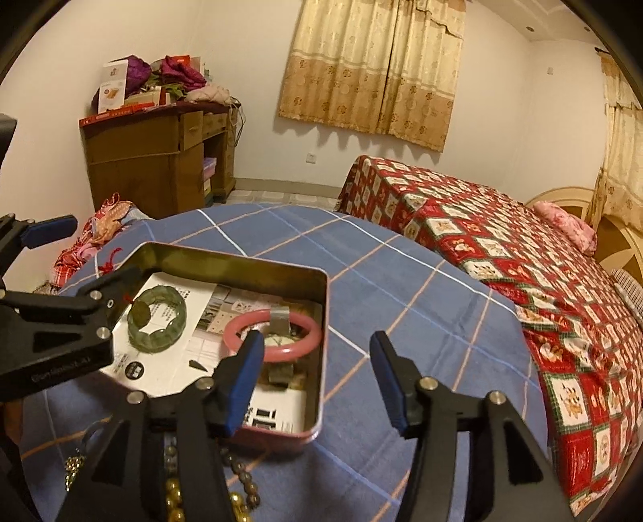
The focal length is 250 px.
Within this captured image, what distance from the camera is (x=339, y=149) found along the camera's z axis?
6.429 ft

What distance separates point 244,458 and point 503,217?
3.755 feet

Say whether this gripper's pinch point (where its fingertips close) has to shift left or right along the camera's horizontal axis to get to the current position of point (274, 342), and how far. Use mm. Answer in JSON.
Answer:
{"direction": "left", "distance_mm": 32}

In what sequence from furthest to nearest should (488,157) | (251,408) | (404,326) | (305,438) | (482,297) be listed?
1. (488,157)
2. (482,297)
3. (404,326)
4. (251,408)
5. (305,438)

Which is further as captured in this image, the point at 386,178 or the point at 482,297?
the point at 386,178

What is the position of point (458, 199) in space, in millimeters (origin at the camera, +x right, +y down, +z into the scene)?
(558, -289, 805)

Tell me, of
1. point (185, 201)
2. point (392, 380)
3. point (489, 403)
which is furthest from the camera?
point (185, 201)

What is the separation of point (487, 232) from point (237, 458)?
2.204 feet

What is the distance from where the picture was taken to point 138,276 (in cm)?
13.4

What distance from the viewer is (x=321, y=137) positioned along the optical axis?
1.884 m

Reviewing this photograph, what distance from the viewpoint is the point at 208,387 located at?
0.071 m

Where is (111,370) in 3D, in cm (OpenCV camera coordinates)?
(-17.0, 8.1, 14.3)

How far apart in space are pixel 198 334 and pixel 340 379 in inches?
5.07

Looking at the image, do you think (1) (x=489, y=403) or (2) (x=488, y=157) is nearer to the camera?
(1) (x=489, y=403)

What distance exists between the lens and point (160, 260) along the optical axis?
0.231 metres

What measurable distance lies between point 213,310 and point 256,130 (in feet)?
6.725

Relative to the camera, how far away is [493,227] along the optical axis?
581mm

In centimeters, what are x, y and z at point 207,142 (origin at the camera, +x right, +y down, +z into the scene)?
(-73.7, -91.4, 142.7)

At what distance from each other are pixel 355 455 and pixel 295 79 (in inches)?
84.52

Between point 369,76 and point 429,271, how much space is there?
198.4 centimetres

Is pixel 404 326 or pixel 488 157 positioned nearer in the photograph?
pixel 404 326

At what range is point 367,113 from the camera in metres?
1.683

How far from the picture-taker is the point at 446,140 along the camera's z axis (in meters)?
1.847

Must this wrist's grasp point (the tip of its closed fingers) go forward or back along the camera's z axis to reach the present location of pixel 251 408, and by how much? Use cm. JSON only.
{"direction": "forward", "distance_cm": 2.4}

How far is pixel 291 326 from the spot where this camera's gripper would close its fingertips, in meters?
0.075

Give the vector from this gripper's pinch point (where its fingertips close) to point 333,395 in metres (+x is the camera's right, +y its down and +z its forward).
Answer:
(0.014, 0.058, 0.047)

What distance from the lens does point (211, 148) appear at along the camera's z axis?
4.860 ft
